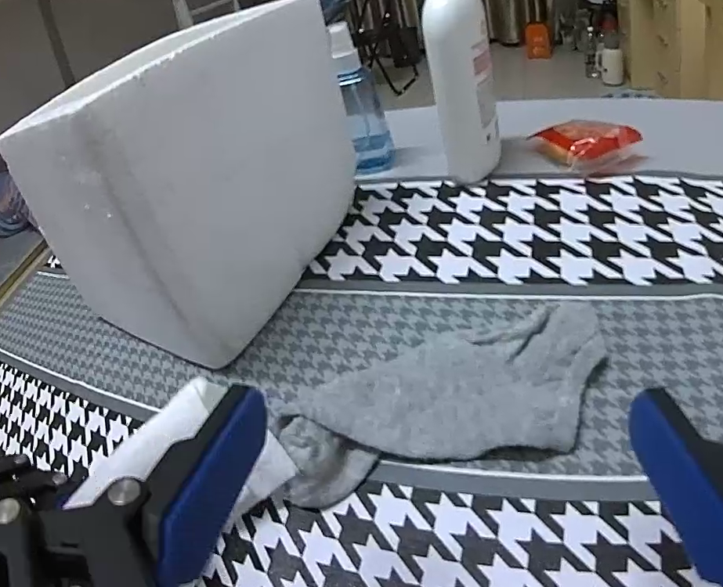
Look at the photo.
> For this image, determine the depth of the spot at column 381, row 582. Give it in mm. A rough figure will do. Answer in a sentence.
That's 157mm.
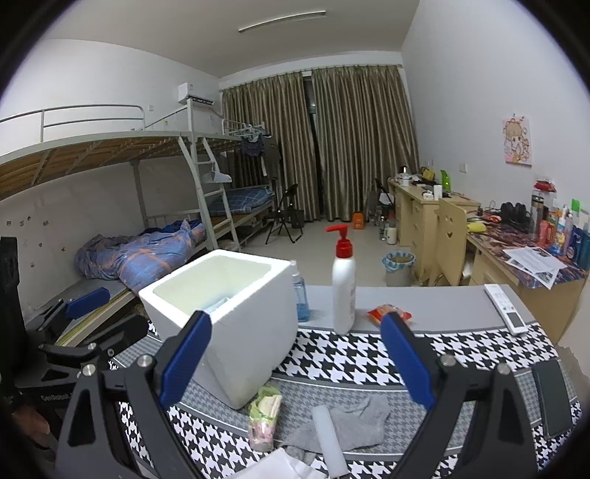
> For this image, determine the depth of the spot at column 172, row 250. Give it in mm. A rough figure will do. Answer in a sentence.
That's 1439mm.
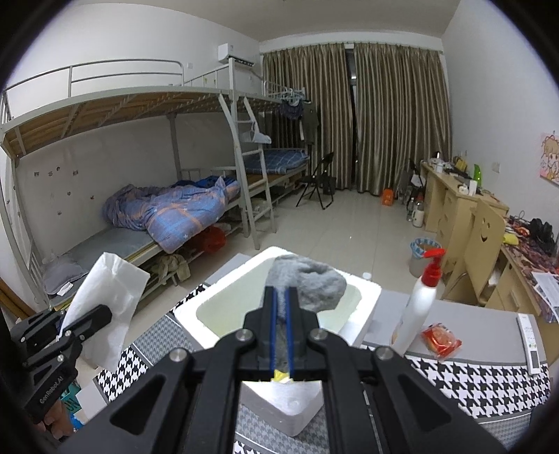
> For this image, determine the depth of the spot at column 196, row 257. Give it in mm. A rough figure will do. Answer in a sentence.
That's 1961mm.
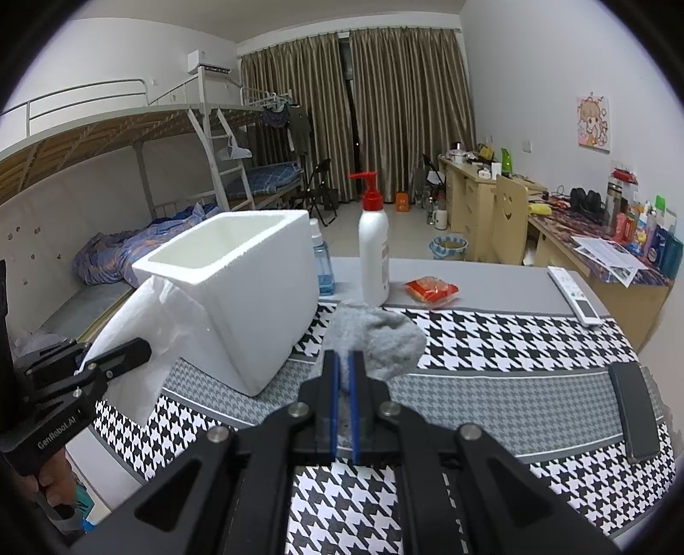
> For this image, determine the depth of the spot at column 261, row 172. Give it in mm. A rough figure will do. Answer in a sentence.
That's 3270mm.
